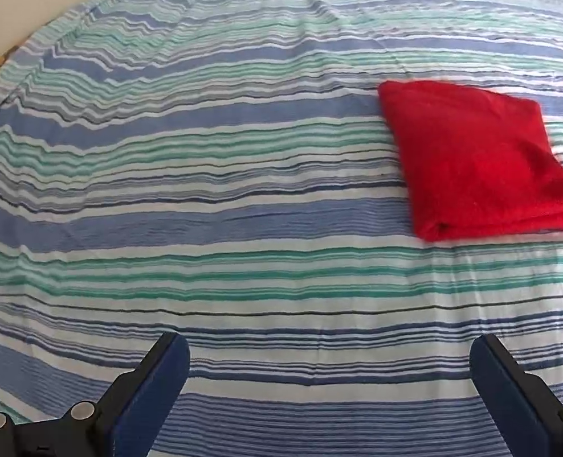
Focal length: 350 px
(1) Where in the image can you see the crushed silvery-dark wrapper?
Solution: I can't see the crushed silvery-dark wrapper here.
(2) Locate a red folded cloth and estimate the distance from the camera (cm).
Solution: column 479, row 161, 30.3 centimeters
